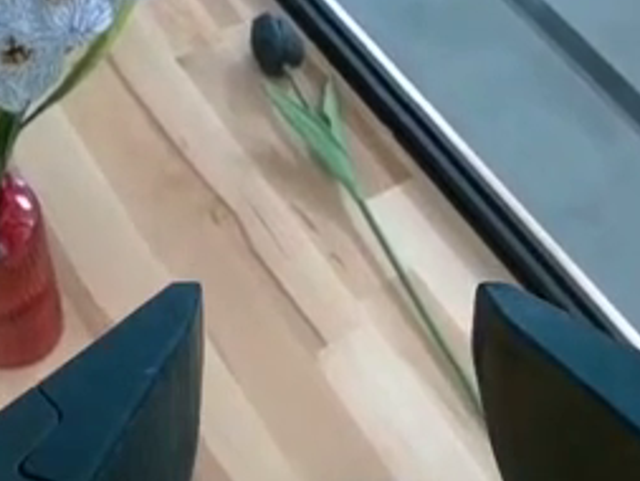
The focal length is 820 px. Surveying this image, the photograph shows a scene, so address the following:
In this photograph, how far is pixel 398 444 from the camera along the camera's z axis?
451 mm

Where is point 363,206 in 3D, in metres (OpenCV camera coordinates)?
(0.027, -0.022, 0.524)

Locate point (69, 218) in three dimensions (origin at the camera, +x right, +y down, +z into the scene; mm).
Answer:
(-151, -13, 488)

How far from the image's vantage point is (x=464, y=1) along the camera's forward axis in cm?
188.3

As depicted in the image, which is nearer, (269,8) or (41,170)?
(41,170)

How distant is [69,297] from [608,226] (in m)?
1.350

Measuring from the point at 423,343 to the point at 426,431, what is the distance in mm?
52

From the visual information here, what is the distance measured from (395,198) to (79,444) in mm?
475

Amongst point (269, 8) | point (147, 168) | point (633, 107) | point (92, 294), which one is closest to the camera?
point (92, 294)

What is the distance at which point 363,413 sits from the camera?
1.499ft

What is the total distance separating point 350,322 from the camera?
1.585 ft

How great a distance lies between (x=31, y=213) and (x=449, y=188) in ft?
0.901

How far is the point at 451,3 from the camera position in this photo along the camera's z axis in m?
1.872

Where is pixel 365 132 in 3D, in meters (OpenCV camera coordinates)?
(0.030, -0.074, 0.557)

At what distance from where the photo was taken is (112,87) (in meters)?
0.542

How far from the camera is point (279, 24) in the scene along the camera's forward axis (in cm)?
55.8

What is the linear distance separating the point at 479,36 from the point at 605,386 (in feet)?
6.052

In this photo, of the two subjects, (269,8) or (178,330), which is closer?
(178,330)

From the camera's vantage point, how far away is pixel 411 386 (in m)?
0.469

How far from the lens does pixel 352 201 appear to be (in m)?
0.527

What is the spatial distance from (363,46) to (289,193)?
131mm

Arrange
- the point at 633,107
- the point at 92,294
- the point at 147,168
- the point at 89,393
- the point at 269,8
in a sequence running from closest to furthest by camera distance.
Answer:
the point at 89,393, the point at 92,294, the point at 147,168, the point at 269,8, the point at 633,107

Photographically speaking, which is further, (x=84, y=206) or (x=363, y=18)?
(x=363, y=18)
